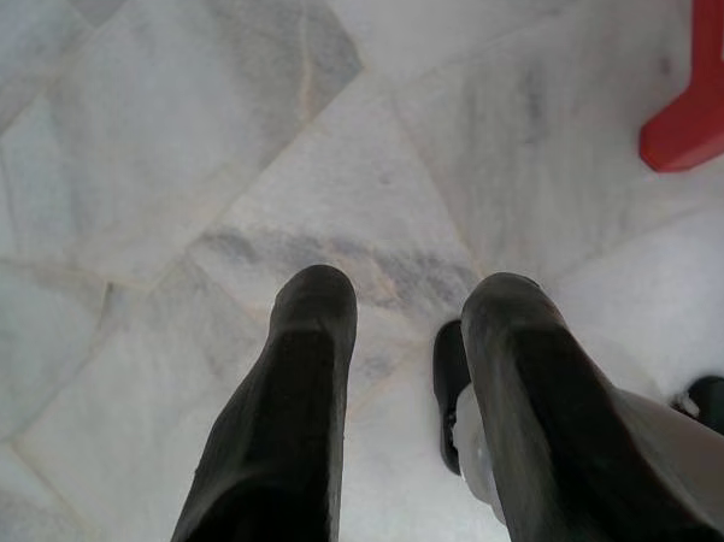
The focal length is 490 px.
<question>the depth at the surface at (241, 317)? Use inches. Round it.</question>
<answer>27 inches.</answer>
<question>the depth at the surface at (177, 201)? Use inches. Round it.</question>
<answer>28 inches.</answer>
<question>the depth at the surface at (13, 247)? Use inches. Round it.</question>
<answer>29 inches.</answer>
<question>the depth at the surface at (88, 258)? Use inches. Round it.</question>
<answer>28 inches.</answer>
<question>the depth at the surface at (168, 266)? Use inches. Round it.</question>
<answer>28 inches.</answer>
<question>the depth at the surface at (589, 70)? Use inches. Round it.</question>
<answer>25 inches.</answer>
